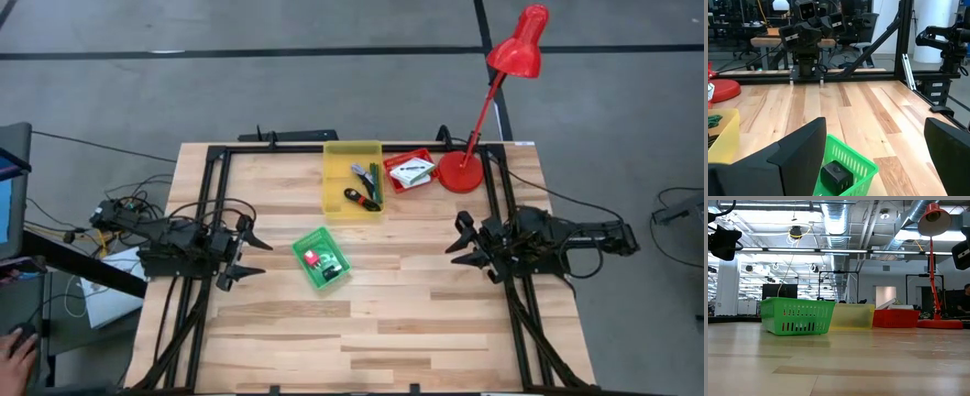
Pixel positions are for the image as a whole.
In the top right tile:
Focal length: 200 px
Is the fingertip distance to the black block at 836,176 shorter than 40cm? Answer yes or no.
yes

